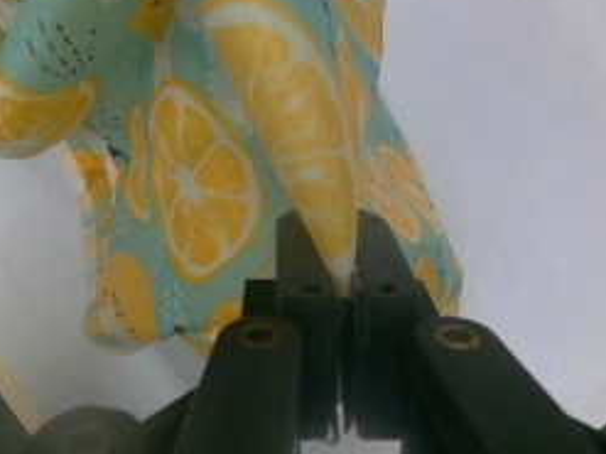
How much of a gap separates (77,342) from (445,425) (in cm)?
31.3

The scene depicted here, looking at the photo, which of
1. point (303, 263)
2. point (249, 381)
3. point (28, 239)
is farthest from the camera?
point (28, 239)

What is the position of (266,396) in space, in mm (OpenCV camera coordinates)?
(-4, 20, 62)

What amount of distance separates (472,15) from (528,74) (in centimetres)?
5.1

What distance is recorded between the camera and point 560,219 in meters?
0.332

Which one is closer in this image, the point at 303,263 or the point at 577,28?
the point at 303,263

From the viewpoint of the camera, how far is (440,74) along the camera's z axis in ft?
1.105

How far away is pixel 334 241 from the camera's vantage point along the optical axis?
0.299 feet

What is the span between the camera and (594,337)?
32.9 cm

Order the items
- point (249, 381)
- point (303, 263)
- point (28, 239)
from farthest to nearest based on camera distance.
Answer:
point (28, 239), point (303, 263), point (249, 381)

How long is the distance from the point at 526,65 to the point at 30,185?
321 mm

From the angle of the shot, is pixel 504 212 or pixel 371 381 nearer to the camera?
pixel 371 381

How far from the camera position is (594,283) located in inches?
13.01

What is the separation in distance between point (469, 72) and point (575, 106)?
2.68 inches

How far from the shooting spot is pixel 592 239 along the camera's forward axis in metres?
0.332

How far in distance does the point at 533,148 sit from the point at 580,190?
0.038 metres

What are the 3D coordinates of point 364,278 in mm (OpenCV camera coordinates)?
(10, 8, 86)

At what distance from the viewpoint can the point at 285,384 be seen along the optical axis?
0.064 meters

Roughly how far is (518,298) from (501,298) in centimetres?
1.0

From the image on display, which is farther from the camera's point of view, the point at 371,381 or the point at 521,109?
the point at 521,109

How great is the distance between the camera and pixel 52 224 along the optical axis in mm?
330

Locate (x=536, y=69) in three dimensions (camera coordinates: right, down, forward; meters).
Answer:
(0.145, -0.098, 0.336)

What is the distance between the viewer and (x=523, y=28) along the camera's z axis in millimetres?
336
